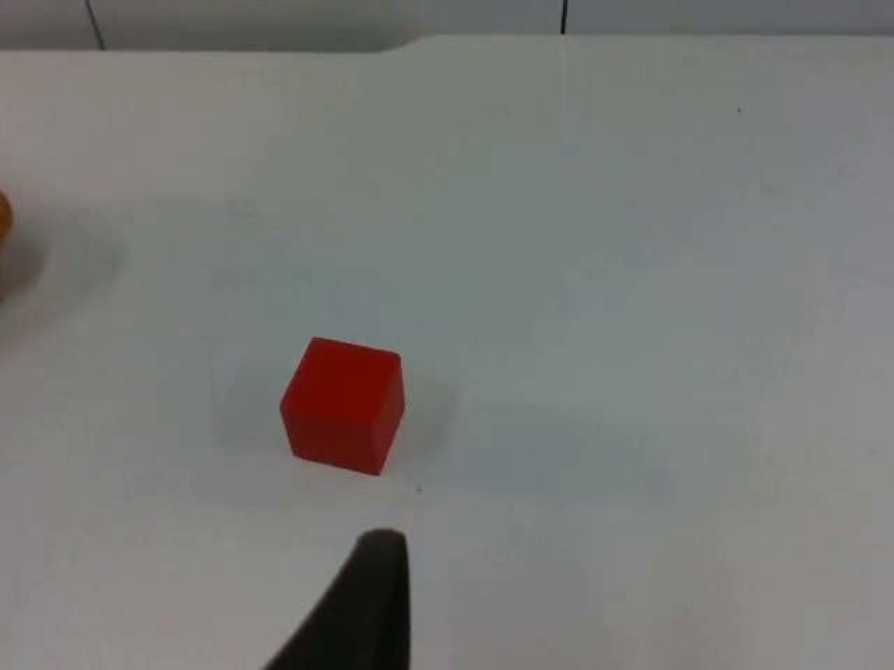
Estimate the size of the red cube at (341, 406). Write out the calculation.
Actual size ≈ 6.6 cm
Edges: (328, 464), (356, 344)
Size in the image = √((356 - 328)² + (464 - 344)²) = 123 px
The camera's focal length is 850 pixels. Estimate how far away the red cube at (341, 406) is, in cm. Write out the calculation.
Depth = focal length × actual size / size in the image = 850 × 6.6 / 123 = 45.6 cm
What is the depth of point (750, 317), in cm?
52.4
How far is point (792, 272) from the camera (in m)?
0.549
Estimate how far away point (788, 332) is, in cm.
51.6
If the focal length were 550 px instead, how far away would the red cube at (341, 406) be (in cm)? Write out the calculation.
Depth = focal length × actual size / size in the image = 550 × 6.6 / 123 = 29.5 cm
